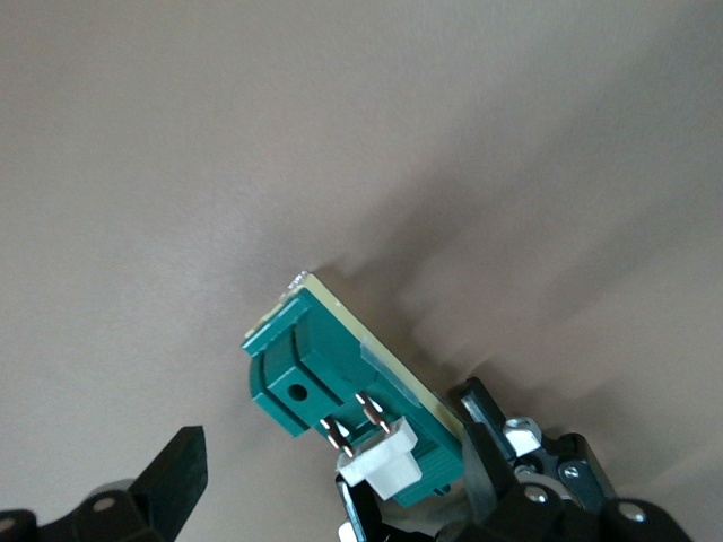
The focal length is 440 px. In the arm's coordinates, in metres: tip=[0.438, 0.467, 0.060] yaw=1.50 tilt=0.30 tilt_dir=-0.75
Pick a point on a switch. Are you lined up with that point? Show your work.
Switch: at (328, 378)
Where the gripper would land: (347, 398)
Gap right in the picture: about -0.008 m
Gap up in the picture: about 0.009 m
Picture right, in the arm's axes = (cos(yaw), sin(yaw)) = (cos(1.50), sin(1.50)) = (0.071, 0.997)
Picture up, in the arm's axes = (-sin(yaw), cos(yaw)) = (-0.997, 0.071)
Move = gap right * picture right + gap up * picture up = -0.008 * (0.071, 0.997) + 0.009 * (-0.997, 0.071) = (-0.010, -0.007) m
New position = tip + move = (0.438, 0.467) + (-0.010, -0.007) = (0.428, 0.460) m
Length of the move = sqrt((-0.010)^2 + (-0.007)^2) = 0.012 m
Lined up (within 0.02 m)? 0.012 < 0.02, so yes
